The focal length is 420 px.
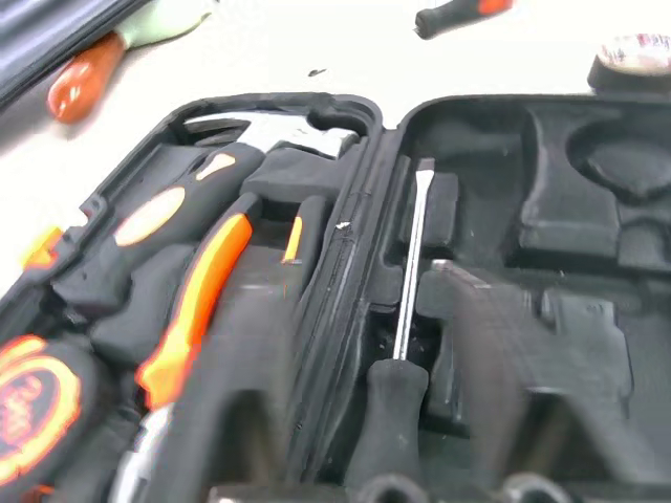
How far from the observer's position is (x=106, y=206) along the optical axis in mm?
203

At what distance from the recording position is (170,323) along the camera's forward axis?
15.8cm

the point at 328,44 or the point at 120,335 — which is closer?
the point at 120,335

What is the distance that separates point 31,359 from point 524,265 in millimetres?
193

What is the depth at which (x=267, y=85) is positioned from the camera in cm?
31.2

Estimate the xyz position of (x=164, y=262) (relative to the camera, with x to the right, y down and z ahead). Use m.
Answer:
(-0.073, 0.003, 0.178)

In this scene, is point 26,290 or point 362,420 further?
point 26,290

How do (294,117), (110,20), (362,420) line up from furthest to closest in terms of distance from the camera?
(110,20) → (294,117) → (362,420)

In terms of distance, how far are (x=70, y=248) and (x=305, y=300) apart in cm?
11.9

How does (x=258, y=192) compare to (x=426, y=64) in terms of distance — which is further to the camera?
(x=426, y=64)

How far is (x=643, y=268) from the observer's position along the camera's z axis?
0.15 meters

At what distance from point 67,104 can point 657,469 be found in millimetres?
372

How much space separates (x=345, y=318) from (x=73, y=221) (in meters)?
0.20

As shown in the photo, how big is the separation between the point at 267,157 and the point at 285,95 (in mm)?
51

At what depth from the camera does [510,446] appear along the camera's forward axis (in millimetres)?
75

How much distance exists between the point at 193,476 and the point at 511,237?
0.14 meters

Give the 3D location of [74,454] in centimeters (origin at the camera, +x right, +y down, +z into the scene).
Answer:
(-8.5, 6.5, 13.4)

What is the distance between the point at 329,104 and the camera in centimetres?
23.2

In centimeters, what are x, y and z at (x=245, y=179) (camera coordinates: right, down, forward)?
(-4.4, -3.8, 20.6)

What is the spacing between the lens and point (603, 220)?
15.5 cm

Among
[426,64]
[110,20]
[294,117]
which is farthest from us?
[110,20]

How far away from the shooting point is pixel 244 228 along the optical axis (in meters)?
0.19

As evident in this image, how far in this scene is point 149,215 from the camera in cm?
19.2
